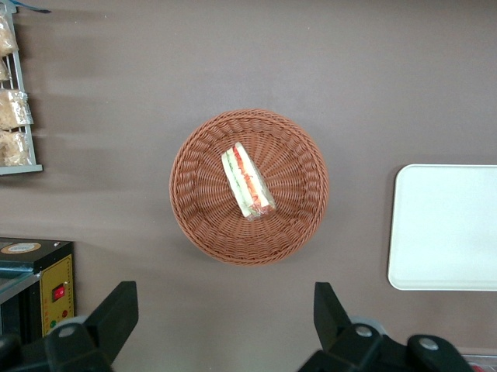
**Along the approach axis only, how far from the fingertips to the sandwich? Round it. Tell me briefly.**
That'd be 0.35 m.

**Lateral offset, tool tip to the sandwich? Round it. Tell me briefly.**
0.01 m to the right, more or less.

